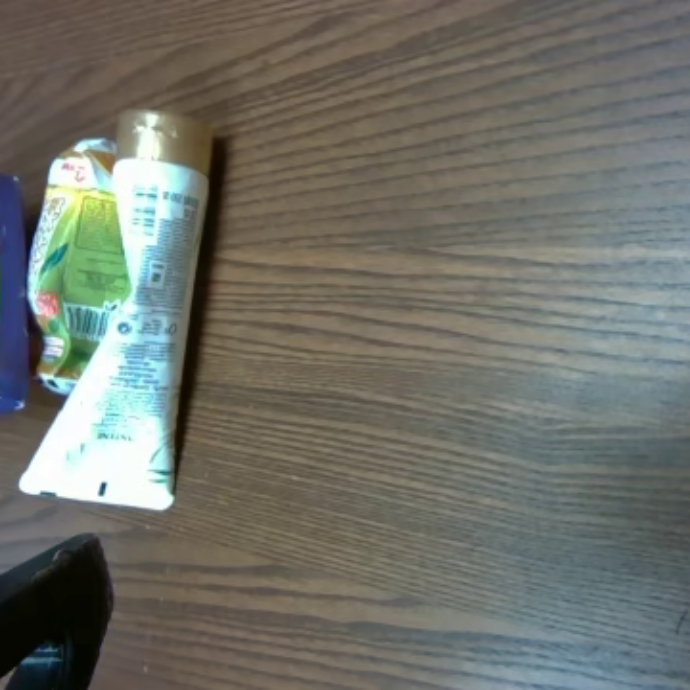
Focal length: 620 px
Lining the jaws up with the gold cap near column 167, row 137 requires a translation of twelve centimetres to the left and four centimetres up.
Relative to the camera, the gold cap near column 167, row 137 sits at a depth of thirty-one centimetres.
